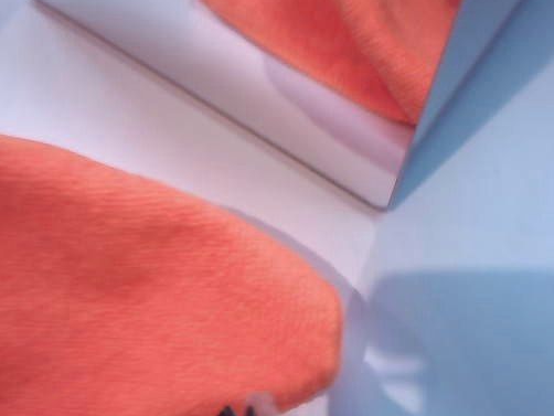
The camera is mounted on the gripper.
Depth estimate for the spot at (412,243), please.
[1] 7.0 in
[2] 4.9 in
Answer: 1
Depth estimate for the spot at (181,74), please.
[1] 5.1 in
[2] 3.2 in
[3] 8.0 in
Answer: 3
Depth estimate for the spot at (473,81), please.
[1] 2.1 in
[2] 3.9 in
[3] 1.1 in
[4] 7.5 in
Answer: 4
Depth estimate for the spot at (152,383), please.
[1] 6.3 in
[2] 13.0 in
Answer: 1
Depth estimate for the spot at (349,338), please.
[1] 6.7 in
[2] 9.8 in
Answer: 1
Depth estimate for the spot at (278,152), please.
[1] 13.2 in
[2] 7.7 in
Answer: 2
